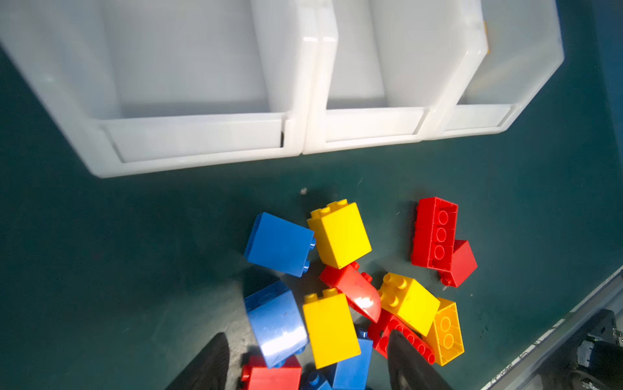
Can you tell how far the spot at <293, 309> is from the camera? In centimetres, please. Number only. 14.8
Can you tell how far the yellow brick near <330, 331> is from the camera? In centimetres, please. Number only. 15.2
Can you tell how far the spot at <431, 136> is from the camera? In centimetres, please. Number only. 19.6
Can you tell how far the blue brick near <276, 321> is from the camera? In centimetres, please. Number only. 14.4
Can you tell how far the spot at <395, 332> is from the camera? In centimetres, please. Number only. 9.1
